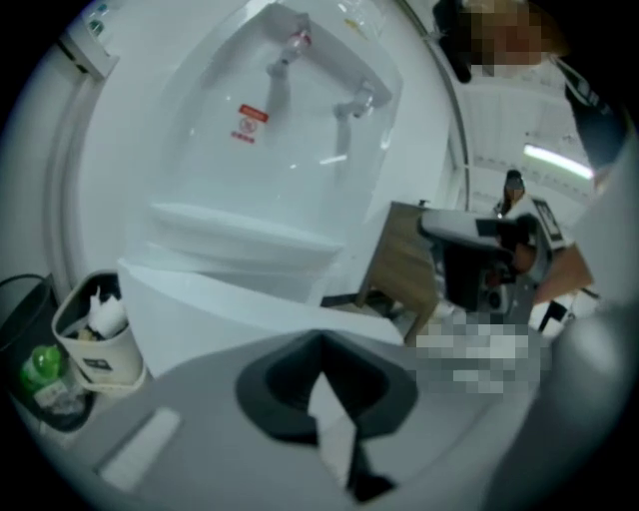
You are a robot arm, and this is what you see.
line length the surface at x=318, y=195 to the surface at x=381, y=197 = 0.749 m
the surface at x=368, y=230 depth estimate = 0.849 m
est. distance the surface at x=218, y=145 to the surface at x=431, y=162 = 1.642 m
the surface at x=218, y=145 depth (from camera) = 0.119 m
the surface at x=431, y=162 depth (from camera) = 1.065 m
